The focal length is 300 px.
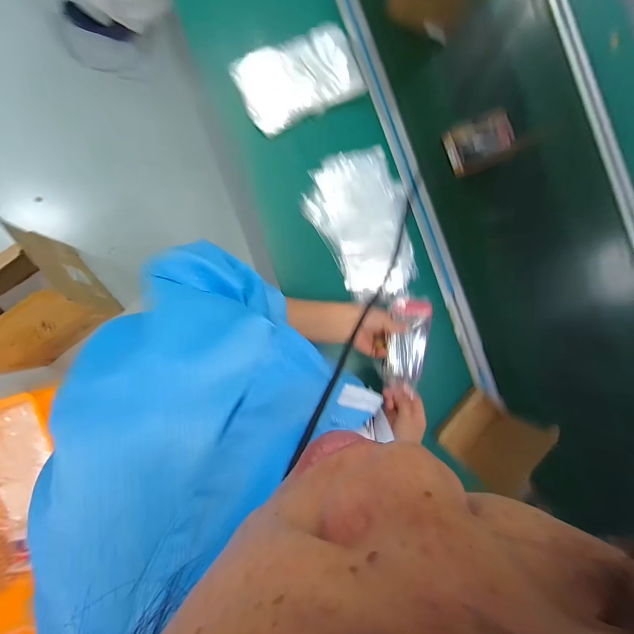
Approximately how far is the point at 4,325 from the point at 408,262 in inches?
48.43

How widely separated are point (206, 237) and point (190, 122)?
55.8 cm

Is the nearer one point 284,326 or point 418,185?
point 284,326

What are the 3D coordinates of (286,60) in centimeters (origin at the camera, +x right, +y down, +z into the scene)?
(-5.7, -47.4, 56.3)

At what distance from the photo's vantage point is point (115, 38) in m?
1.297

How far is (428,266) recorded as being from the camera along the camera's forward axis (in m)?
0.624

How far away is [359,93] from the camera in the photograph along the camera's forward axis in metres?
0.601

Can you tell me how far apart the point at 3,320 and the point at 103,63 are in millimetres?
1232

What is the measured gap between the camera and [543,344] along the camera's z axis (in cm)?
99.6

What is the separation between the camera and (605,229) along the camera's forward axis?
2.581ft

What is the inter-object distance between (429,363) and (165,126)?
5.642 feet

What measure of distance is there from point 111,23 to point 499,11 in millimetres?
1458

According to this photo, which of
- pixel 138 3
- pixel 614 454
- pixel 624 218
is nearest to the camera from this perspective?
pixel 624 218

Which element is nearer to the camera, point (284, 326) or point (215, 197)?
point (284, 326)

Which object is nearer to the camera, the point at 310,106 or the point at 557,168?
the point at 310,106

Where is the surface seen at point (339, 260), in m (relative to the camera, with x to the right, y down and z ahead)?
(0.044, -0.111, 0.590)

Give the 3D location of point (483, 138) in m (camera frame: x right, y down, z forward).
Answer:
(0.340, -0.366, 0.623)

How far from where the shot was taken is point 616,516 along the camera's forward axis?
1062 millimetres

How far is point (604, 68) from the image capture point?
0.801m

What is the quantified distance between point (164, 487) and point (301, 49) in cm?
71.1

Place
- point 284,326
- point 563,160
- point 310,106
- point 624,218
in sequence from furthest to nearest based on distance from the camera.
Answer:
1. point 563,160
2. point 624,218
3. point 310,106
4. point 284,326

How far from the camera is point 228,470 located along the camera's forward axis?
5.68 inches

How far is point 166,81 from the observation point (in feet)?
4.631
